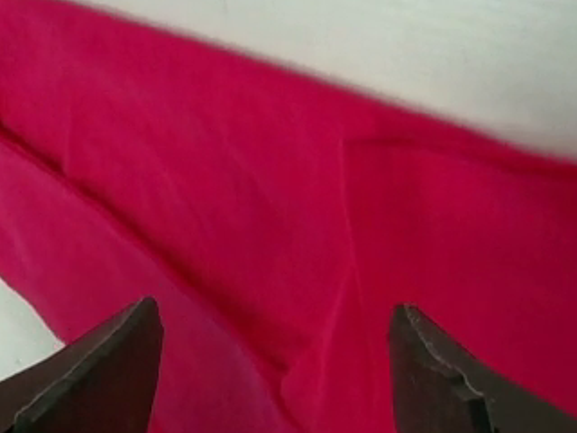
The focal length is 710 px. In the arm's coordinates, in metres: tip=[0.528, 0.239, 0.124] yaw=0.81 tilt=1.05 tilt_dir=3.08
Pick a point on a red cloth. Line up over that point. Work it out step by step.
Red cloth: at (484, 248)
Going straight down, the gripper lands at: (504, 267)
Error right in the picture ≈ -0.007 m
Error up in the picture ≈ 0.004 m
Picture right, in the arm's axes = (cos(yaw), sin(yaw)) = (cos(0.81), sin(0.81)) = (0.689, 0.724)
Picture up, in the arm's axes = (-sin(yaw), cos(yaw)) = (-0.724, 0.689)
Move = error right * picture right + error up * picture up = -0.007 * (0.689, 0.724) + 0.004 * (-0.724, 0.689) = (-0.008, -0.002) m
New position = tip + move = (0.528, 0.239) + (-0.008, -0.002) = (0.520, 0.237) m
Length of the move = sqrt((-0.008)^2 + (-0.002)^2) = 0.008 m
Lined up before moving (within 0.02 m)? 0.008 < 0.02, so yes
